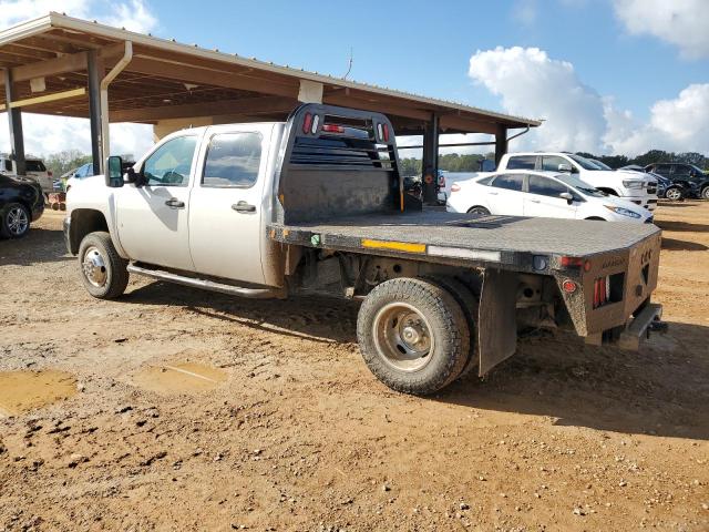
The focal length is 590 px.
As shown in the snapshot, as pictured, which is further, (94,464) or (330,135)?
(330,135)

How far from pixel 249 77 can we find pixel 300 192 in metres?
10.00

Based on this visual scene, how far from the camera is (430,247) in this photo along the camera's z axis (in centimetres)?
388

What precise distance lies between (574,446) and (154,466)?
240 centimetres

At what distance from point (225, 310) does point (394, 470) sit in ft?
12.4

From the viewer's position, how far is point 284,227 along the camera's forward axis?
4.78 m

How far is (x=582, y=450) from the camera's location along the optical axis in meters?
3.42

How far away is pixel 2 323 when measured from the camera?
6023 mm

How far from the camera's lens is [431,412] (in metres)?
3.94

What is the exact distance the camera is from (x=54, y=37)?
10.5 metres

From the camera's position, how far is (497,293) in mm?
3838

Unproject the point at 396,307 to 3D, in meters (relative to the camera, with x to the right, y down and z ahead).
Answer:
(0.30, 0.30, 4.18)

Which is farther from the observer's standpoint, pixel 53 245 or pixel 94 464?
pixel 53 245

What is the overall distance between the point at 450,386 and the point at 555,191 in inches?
319

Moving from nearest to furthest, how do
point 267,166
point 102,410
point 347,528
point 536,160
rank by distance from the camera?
point 347,528, point 102,410, point 267,166, point 536,160

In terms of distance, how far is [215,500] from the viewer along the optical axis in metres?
2.85

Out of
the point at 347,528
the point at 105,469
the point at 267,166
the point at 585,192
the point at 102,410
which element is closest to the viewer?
the point at 347,528

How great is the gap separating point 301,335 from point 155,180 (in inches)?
89.0

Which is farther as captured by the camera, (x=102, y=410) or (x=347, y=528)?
(x=102, y=410)

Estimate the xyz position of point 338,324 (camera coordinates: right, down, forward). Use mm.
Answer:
(-164, 595, 6000)

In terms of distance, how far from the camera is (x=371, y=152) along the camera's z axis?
6.18 m

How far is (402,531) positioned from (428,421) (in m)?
1.22

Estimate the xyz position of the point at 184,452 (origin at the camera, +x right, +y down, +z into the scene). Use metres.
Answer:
(-0.97, 1.06, 3.33)
